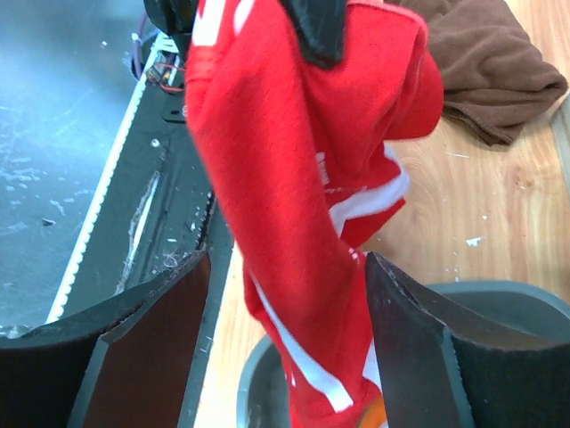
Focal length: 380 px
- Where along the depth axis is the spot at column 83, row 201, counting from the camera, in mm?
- Approximately 423 millimetres.
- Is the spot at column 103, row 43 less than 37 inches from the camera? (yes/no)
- Yes.
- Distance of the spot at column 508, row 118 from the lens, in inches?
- 14.2 inches from the camera.
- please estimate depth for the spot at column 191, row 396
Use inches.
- It's about 13.3 inches away.
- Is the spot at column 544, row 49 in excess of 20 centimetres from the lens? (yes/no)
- Yes.
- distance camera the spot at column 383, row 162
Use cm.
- It's 14.1 centimetres away.
